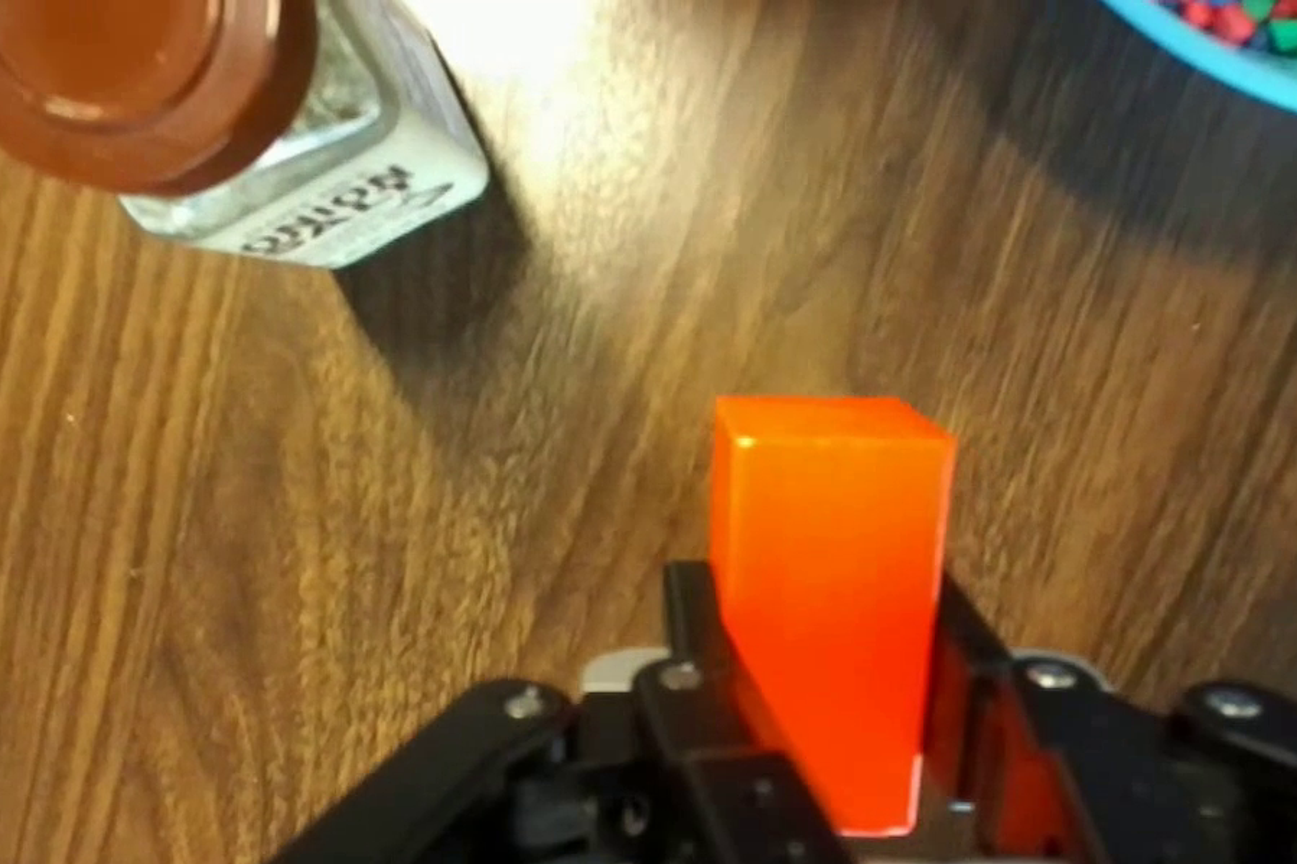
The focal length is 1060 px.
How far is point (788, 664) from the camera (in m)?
0.150
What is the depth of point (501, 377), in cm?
23.0
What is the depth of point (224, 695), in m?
0.249
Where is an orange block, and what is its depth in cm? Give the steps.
Pixel: (834, 466)
Opposite edges: (721, 608), (932, 620)
Size in the image = √((932 − 721)² + (620 − 608)²) = 211 px
Real size ≈ 2.9 cm
Distance = focal length × real size ÷ size in the image = 1060 × 2.9 ÷ 211 = 14.6 cm
